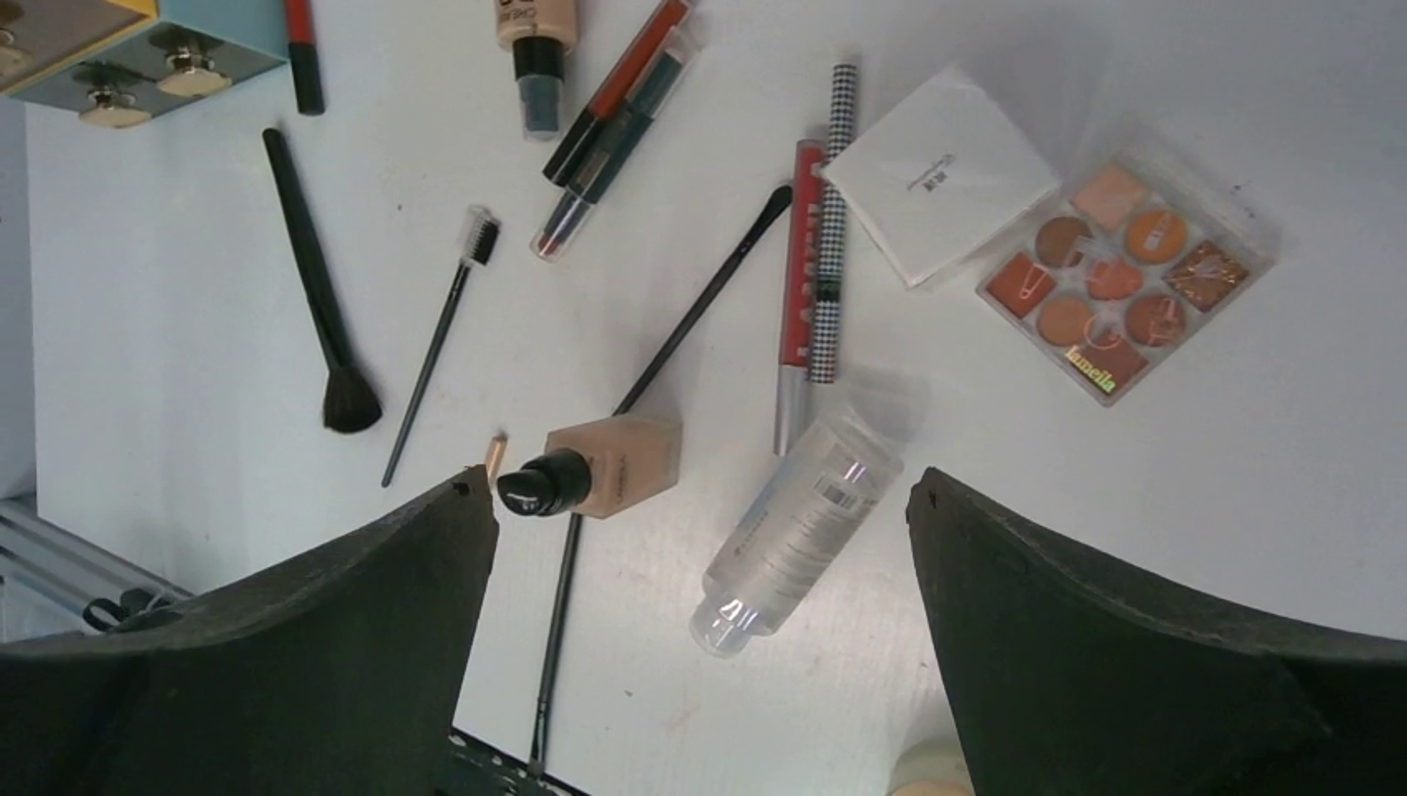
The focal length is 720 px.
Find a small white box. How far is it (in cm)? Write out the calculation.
Location: (939, 174)
Edge pixels: (893, 111), (989, 240)
Apparent span = √((989 − 893)² + (240 − 111)²) = 161 px
True span ≈ 5.4 cm
Distance = focal length × true span ÷ apparent span = 720 × 5.4 ÷ 161 = 24.1 cm
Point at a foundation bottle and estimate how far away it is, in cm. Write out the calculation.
Location: (608, 465)
Edge pixels: (581, 424), (604, 518)
Apparent span = √((604 − 581)² + (518 − 424)²) = 97 px
True span ≈ 3.9 cm
Distance = focal length × true span ÷ apparent span = 720 × 3.9 ÷ 97 = 28.9 cm
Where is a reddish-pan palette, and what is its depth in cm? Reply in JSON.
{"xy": [1125, 266], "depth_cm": 25.0}
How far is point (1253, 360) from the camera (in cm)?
24.2
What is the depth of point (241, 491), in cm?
48.4
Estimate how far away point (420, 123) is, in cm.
38.4
